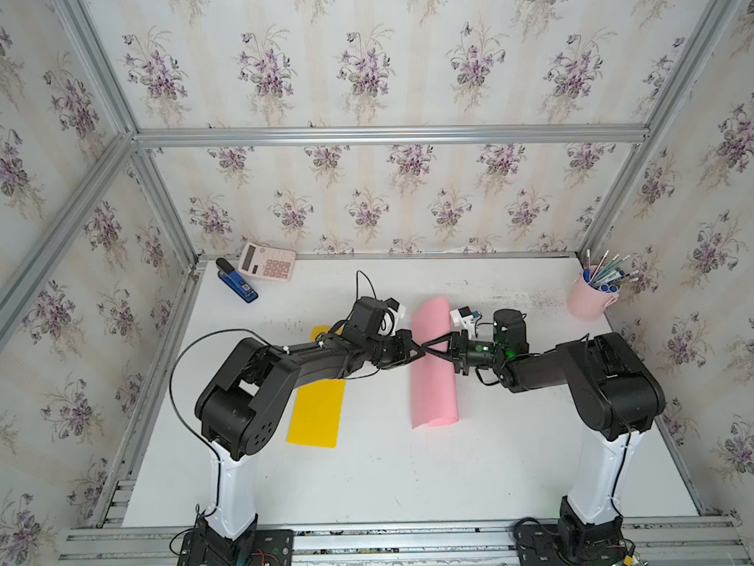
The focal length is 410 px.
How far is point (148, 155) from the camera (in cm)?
97.3
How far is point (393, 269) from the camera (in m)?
1.239
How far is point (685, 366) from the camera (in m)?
0.906
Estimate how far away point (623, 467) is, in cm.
58.1
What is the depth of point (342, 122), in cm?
97.2
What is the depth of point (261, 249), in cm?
120.9
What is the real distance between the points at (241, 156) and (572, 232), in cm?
94.8
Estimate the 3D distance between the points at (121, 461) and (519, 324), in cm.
89.2
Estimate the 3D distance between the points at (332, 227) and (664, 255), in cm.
83.9
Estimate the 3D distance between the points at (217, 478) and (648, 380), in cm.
59.4
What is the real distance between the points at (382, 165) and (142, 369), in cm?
78.6
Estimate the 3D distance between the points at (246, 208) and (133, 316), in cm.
39.3
